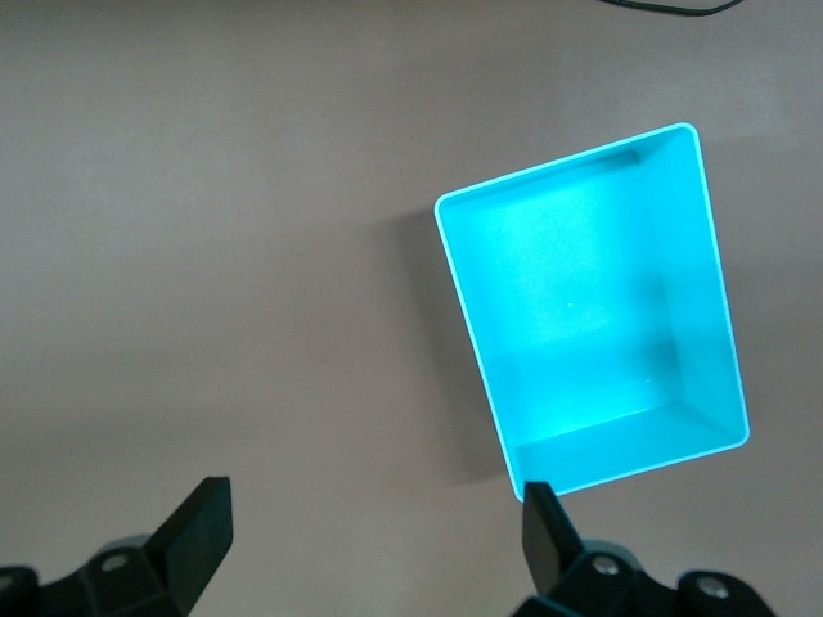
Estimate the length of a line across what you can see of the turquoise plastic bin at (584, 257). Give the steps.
True size ≈ 25.5 cm
Edge pixels: (475, 351), (721, 281)
Size in the image = √((721 − 475)² + (351 − 281)²) = 256 px
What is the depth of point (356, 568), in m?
0.63
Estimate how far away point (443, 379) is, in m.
0.58
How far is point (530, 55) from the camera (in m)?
0.51
